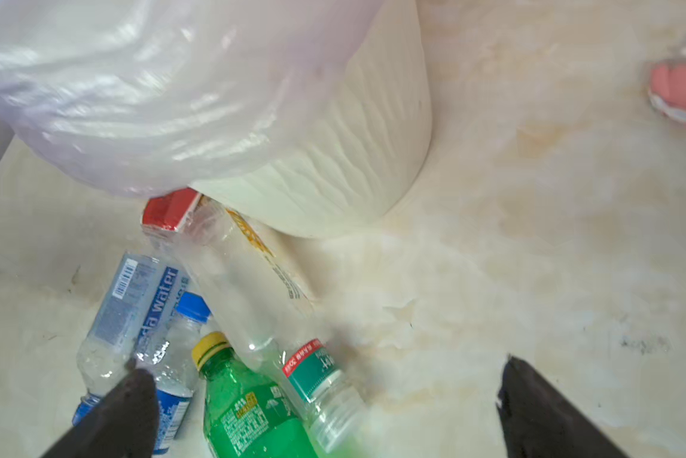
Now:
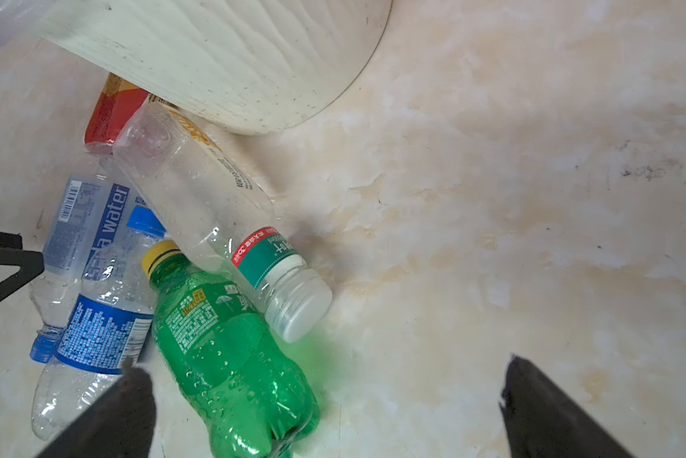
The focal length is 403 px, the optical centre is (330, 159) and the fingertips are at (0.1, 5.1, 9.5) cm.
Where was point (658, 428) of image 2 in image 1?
out of view
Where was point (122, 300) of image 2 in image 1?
[169, 384]
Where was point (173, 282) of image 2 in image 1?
[220, 375]
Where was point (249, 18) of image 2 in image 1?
[330, 180]
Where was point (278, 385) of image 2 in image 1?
out of view
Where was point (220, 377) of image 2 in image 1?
out of view
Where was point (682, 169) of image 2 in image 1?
[670, 350]
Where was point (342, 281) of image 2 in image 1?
[373, 395]
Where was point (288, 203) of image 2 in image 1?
[326, 309]
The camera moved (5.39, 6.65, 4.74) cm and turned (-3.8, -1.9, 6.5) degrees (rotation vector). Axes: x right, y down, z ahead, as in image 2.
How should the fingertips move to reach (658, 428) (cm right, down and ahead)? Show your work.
In image 1: out of view, so can't triangulate
Depth ≈ 18.5 cm
Right of the camera ≈ 15.2 cm
Down from the camera ≈ 11.5 cm
Offset = (right, down, depth) − fingertips = (15.2, 11.5, 18.5) − (0.1, 5.1, 9.5) = (15.1, 6.4, 9.0) cm
Between the fingers? no
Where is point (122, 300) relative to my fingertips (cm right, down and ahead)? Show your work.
In image 1: (169, 384)
Lens distortion: small
With the camera's turn undone = (169, 384) rotated by (3.8, 1.9, -6.5) degrees = (213, 363)
Disparity in x = 213 − 122 = 91 px
Pixels from centre = 213 − 330 = -117 px
Depth = (focal length × move right − pixels from centre × move ahead) / disparity = (403 × 5.39 − (-117) × 4.74) / 91 = (2172.17 − (-554.58)) / 91 = 2726.75 / 91 = 30.0 cm
Right of the camera ≈ -15.5 cm
Down from the camera ≈ 9.8 cm
Offset = (right, down, depth) − fingertips = (-15.5, 9.8, 30.0) − (0.1, 5.1, 9.5) = (-15.6, 4.7, 20.5) cm
Between the fingers? no
